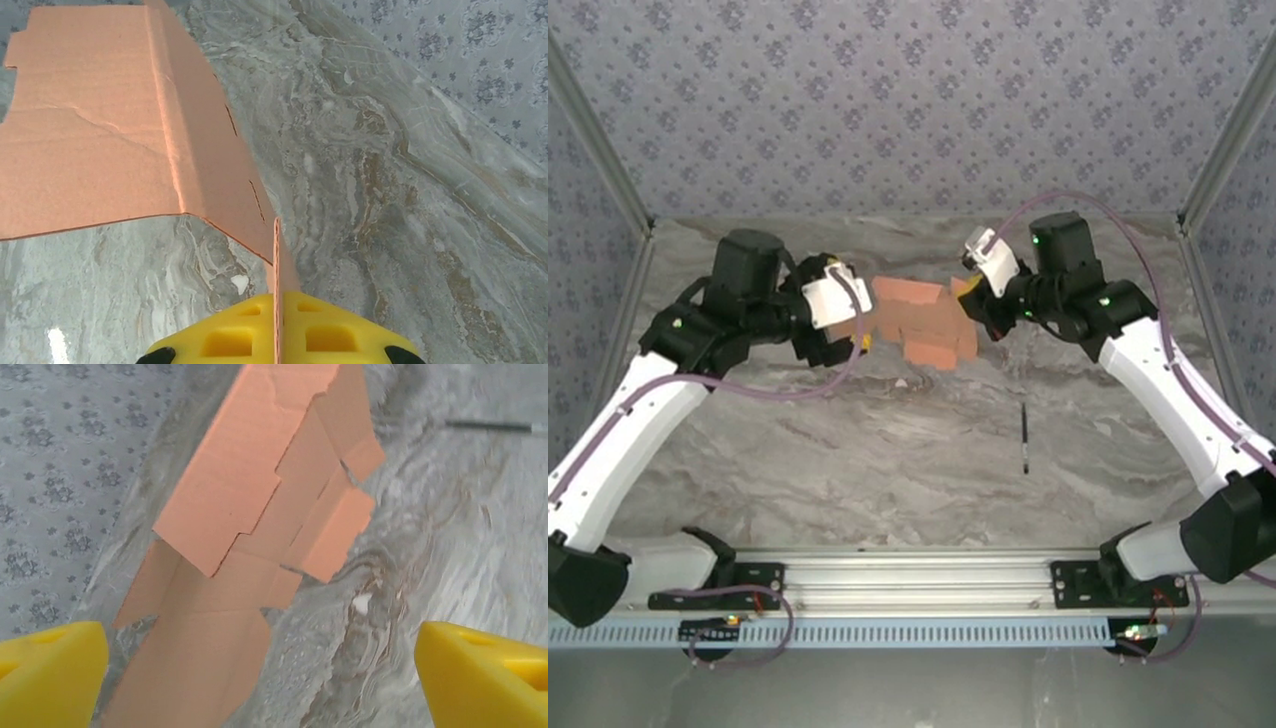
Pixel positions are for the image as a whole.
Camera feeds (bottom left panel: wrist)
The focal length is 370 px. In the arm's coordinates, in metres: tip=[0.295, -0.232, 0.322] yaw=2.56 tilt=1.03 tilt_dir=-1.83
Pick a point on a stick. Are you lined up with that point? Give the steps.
Stick: at (497, 425)
Where the gripper would land if lowered vertically: (414, 688)
Offset right in the picture: about 0.132 m
Offset up in the picture: about 0.247 m
Picture right, in the arm's axes = (cos(yaw), sin(yaw)) = (cos(2.56), sin(2.56)) = (-0.836, 0.549)
Picture up, in the arm's axes = (-sin(yaw), cos(yaw)) = (-0.549, -0.836)
Move = offset right * picture right + offset up * picture up = 0.132 * (-0.836, 0.549) + 0.247 * (-0.549, -0.836) = (-0.246, -0.134) m
Target = tip + move = (0.295, -0.232) + (-0.246, -0.134) = (0.049, -0.366) m
Length of the move = sqrt((-0.246)^2 + (-0.134)^2) = 0.280 m
Lined up (within 0.02 m)? 0.280 >= 0.02, so no
